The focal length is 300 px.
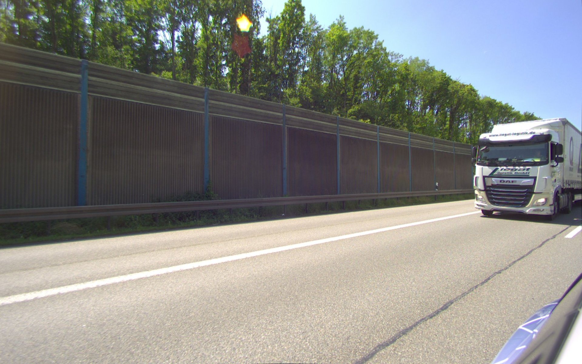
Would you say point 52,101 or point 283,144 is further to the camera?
point 283,144

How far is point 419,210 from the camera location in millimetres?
14598

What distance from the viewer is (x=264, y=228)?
361 inches

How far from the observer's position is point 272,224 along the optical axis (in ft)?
32.4

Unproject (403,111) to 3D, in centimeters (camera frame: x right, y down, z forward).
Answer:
(2507, -1377, 6468)

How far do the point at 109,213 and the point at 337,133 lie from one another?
39.7ft

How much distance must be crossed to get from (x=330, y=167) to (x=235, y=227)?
8.58m

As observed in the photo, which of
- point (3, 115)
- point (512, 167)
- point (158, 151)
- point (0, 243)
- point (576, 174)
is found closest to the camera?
point (0, 243)

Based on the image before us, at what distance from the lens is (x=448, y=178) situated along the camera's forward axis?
25.9 meters

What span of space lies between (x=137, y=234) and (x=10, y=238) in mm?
2739

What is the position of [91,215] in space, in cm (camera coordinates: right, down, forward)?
(-526, 96, 811)

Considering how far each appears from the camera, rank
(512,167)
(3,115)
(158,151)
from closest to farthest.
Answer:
1. (3,115)
2. (158,151)
3. (512,167)

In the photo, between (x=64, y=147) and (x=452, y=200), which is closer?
(x=64, y=147)

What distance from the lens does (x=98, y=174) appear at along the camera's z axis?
9.41 metres

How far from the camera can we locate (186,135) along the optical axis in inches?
443

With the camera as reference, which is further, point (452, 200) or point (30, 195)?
point (452, 200)

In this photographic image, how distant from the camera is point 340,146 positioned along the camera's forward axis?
17.1 metres

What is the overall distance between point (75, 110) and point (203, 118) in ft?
13.5

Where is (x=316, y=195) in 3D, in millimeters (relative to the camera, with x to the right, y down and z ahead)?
(1551, 854, 15673)

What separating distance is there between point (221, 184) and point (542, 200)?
12119mm

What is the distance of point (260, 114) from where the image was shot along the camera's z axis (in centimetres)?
1354

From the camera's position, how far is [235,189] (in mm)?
12564

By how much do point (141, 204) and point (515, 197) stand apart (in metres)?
13.4
